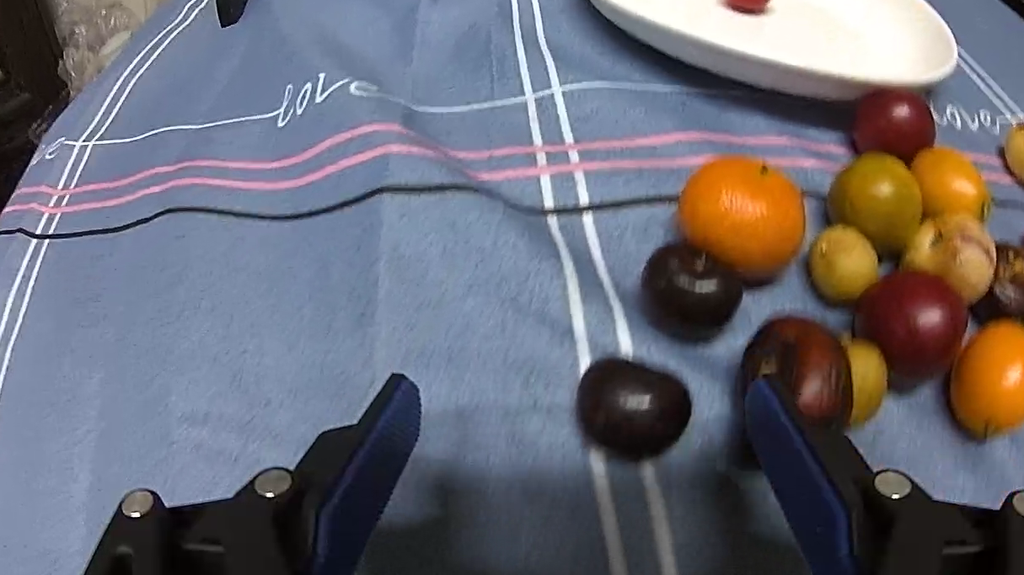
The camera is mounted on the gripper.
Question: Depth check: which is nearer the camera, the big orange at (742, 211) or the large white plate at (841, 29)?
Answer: big orange

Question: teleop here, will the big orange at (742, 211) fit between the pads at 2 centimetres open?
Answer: no

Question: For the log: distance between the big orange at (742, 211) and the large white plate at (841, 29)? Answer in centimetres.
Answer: 23.0

